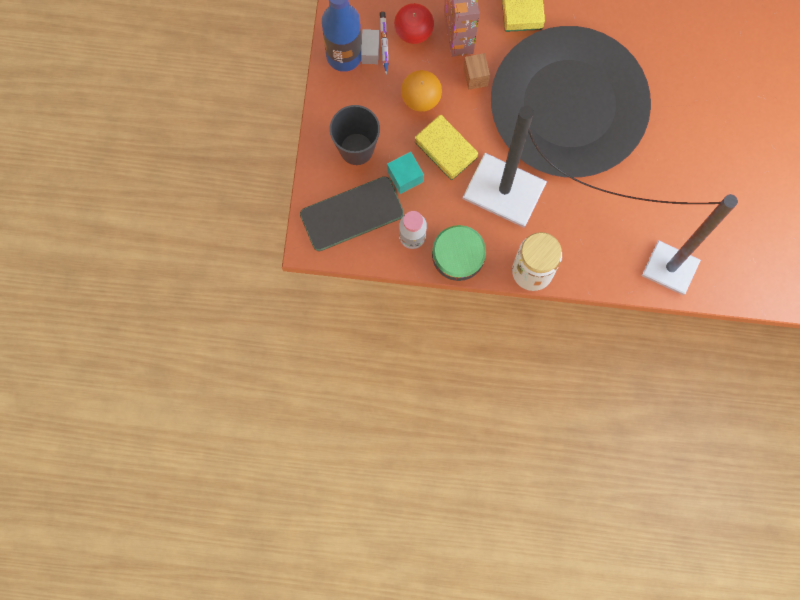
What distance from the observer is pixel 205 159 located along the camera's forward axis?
2.827 meters

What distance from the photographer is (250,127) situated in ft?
9.324

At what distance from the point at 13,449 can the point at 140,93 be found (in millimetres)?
796

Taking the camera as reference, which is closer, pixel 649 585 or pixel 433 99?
pixel 433 99

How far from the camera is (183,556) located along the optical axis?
266.0 cm

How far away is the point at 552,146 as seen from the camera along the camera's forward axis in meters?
2.169

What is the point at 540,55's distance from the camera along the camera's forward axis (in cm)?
219.7

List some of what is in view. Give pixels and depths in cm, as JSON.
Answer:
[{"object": "cup", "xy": [355, 133], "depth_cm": 217.3}, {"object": "block", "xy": [476, 71], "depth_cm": 214.9}]

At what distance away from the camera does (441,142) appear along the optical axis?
7.048 feet

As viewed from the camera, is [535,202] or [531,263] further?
[535,202]

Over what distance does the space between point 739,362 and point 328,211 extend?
1.047 meters

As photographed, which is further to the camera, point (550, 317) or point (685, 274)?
point (550, 317)

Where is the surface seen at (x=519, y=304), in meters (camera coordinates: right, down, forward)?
(0.248, 0.009, 2.766)

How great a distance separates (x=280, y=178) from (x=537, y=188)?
0.828m

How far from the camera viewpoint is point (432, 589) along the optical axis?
8.689ft

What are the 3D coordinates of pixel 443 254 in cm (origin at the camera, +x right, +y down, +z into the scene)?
(6.9, -7.2, 210.2)

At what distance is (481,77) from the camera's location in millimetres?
2151

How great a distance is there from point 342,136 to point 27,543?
1.118 meters
